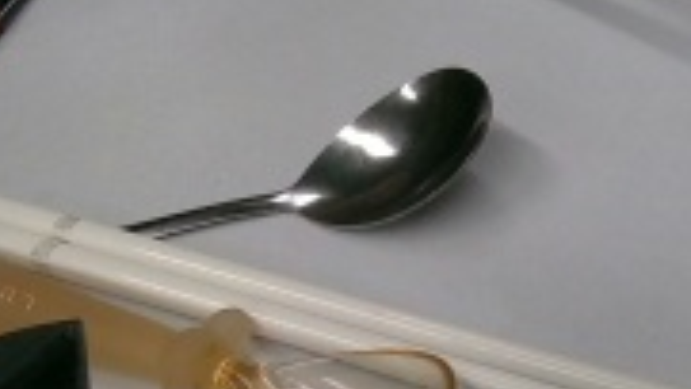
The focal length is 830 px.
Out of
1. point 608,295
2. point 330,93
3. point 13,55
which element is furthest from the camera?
point 13,55

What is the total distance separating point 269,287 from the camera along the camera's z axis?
17.2 centimetres

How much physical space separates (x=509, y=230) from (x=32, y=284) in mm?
100

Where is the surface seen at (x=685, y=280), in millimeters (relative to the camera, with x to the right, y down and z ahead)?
(66, 17, 157)

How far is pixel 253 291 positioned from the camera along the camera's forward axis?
172mm

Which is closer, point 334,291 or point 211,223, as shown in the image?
point 334,291

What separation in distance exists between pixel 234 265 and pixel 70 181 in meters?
0.070

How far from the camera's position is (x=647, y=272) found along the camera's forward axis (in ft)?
0.526

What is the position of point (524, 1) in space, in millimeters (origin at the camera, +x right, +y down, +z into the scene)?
(51, -54, 238)

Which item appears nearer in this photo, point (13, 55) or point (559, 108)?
point (559, 108)

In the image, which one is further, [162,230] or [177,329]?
[162,230]

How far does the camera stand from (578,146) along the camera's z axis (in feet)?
0.625

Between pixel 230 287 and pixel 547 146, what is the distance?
0.261ft

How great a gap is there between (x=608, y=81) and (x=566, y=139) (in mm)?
23

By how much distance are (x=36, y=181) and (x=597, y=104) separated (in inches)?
5.79

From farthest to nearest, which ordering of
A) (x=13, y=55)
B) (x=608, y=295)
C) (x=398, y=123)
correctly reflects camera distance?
1. (x=13, y=55)
2. (x=398, y=123)
3. (x=608, y=295)

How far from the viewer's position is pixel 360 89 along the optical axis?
225mm

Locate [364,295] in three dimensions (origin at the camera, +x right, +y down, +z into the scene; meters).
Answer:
(0.004, 0.021, 0.173)

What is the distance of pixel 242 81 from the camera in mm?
241

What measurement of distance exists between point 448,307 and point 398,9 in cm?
11.4

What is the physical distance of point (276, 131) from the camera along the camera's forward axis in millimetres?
220

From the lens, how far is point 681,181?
17.5cm

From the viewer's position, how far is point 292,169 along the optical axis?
0.681 ft
